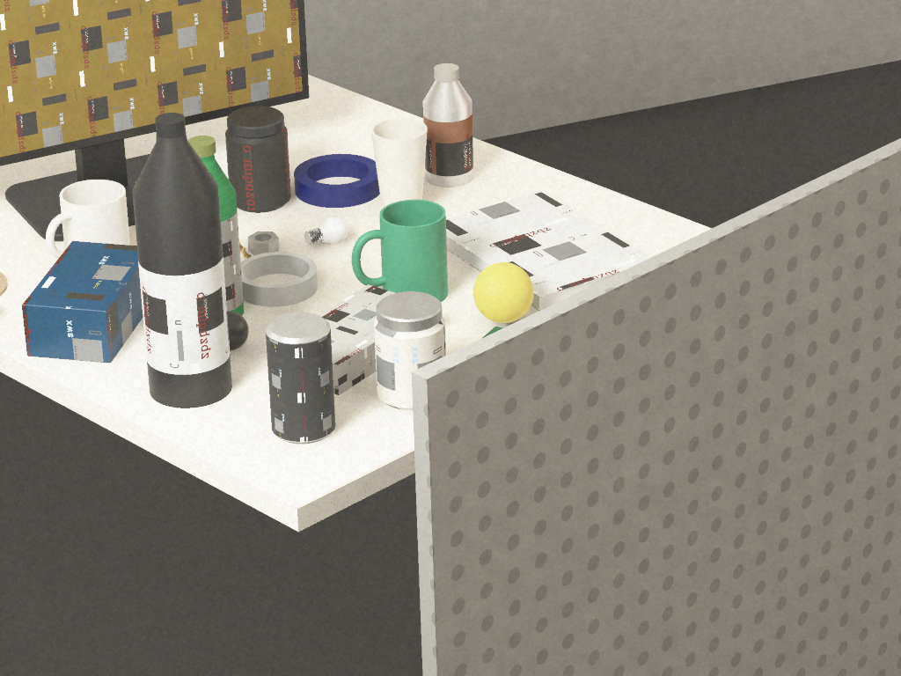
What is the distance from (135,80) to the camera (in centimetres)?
342.8

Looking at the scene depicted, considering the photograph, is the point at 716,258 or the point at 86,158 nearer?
the point at 716,258

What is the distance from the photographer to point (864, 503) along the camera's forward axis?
3174mm

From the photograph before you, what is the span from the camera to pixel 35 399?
500.6 centimetres

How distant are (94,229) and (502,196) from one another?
0.50 meters

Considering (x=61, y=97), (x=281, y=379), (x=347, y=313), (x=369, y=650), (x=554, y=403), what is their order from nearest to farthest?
(x=554, y=403), (x=281, y=379), (x=347, y=313), (x=61, y=97), (x=369, y=650)

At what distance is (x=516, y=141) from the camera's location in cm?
594.8

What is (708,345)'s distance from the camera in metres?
2.87

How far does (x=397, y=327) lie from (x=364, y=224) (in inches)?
18.58

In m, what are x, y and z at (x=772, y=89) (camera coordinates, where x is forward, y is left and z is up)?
(6.159, -0.691, 0.534)

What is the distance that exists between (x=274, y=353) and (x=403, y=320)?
14.2 cm

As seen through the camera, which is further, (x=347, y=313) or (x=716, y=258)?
(x=347, y=313)

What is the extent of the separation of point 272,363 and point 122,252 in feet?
1.23

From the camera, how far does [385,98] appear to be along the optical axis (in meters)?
5.83

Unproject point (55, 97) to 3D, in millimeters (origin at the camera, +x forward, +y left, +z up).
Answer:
(3388, 466, 284)

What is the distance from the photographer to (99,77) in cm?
340.4

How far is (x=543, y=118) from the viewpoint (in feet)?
19.67
